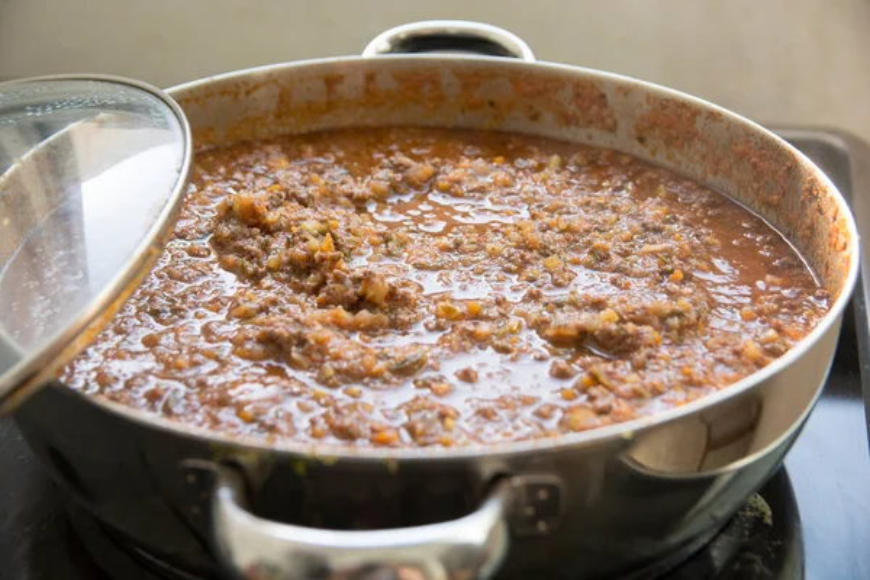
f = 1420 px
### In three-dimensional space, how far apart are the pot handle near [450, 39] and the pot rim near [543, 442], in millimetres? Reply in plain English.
Measured point to point, the pot handle near [450, 39] and the pot rim near [543, 442] are 349 mm apart.

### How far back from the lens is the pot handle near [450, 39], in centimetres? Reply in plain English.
Looking through the camera, the pot handle near [450, 39] is about 75.9 cm away.

